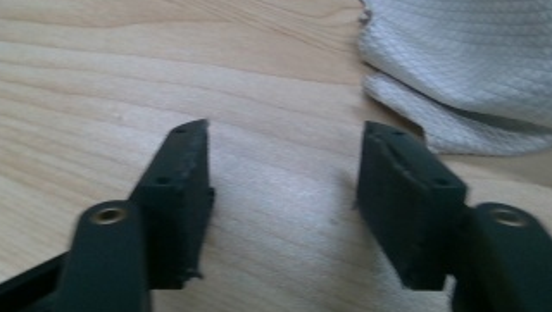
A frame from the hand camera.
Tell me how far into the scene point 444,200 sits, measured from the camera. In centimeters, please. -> 6.9 centimeters
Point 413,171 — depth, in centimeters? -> 7.5 centimeters
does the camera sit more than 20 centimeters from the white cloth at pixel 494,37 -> no
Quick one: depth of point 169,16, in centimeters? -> 13.7 centimeters
